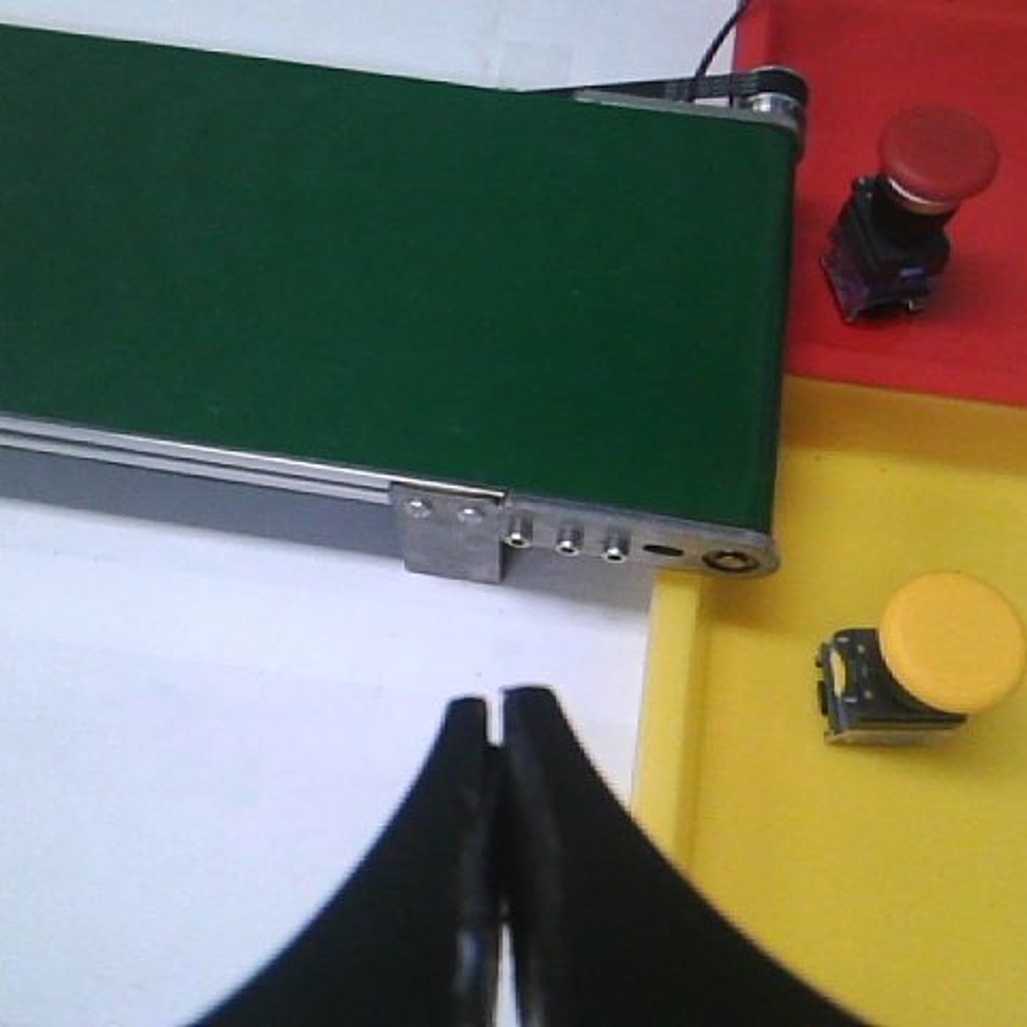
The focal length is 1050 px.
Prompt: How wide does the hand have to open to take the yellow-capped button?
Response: 1.4 inches

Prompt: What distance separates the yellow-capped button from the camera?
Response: 10.9 inches

